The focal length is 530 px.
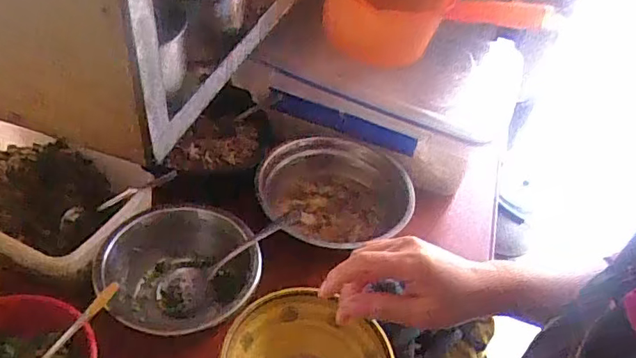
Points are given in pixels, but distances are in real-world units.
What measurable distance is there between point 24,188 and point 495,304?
0.574 meters

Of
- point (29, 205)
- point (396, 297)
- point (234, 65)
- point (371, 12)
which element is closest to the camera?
point (396, 297)

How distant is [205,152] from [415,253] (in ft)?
1.295

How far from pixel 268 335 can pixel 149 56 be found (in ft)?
1.057

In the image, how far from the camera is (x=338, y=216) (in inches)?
29.62

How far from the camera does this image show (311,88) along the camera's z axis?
2.472 ft

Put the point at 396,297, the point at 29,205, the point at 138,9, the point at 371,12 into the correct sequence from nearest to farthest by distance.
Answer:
the point at 138,9 → the point at 396,297 → the point at 29,205 → the point at 371,12

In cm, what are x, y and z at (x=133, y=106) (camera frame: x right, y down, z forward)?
(-14.6, -5.7, 41.7)

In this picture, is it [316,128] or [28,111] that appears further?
[316,128]

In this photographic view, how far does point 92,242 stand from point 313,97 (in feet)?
1.174

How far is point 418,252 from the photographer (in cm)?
40.6

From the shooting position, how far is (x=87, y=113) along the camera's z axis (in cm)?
44.9

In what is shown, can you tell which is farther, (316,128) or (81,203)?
(316,128)

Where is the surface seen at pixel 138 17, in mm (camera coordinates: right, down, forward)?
(-126, -113, 368)

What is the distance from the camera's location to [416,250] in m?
0.411

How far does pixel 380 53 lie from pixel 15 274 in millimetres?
590

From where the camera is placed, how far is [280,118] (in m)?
0.778

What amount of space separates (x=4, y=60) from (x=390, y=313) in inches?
14.87

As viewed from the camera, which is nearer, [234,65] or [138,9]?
[138,9]

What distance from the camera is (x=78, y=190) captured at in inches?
27.59

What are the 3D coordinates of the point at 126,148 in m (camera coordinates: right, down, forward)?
(-0.169, -0.027, 0.465)

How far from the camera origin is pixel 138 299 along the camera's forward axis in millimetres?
633

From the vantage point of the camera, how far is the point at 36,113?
0.461 metres
